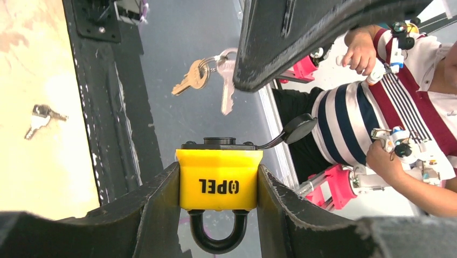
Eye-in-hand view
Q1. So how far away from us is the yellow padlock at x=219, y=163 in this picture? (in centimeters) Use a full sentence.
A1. Looking through the camera, the yellow padlock at x=219, y=163 is about 12.4 cm away.

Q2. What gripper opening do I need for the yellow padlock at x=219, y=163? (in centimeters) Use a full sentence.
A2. The true width of the yellow padlock at x=219, y=163 is 4.1 cm.

